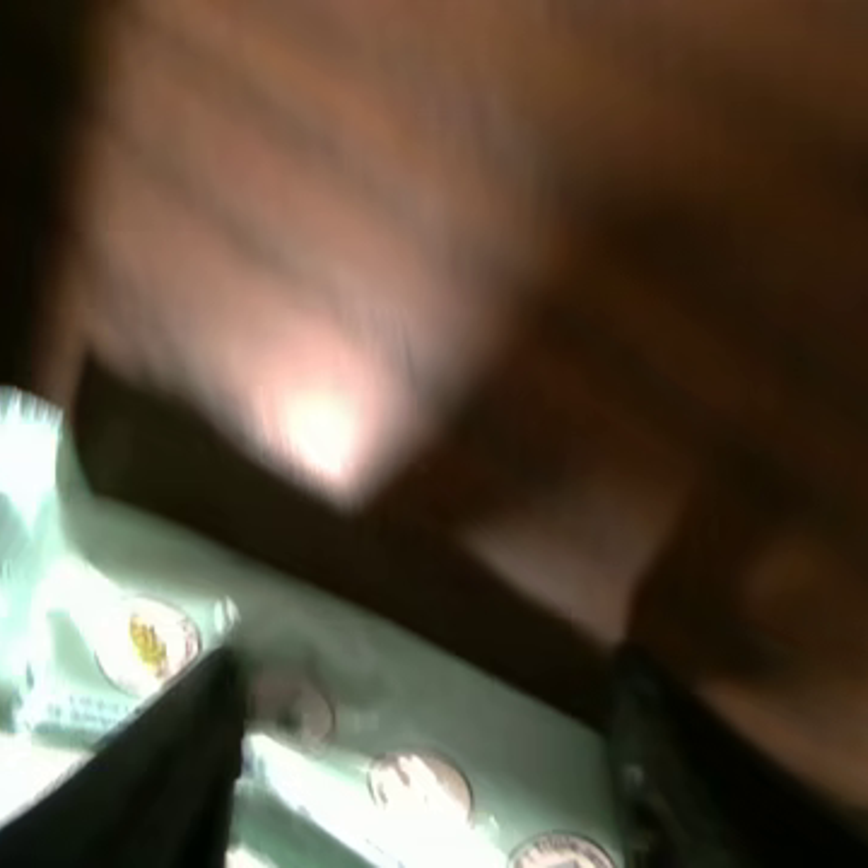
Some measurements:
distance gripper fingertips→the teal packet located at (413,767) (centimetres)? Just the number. 0.8
